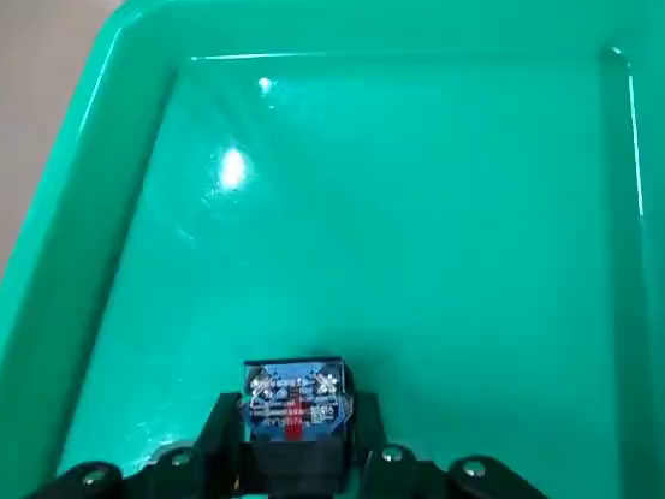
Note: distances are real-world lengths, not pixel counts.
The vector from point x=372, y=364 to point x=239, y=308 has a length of 6 centimeters.
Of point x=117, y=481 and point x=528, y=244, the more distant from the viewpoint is point x=528, y=244.
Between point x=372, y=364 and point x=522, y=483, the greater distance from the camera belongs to point x=372, y=364.
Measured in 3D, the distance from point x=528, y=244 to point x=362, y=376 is 8 centimeters.
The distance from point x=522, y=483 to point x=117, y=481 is 9 centimeters.
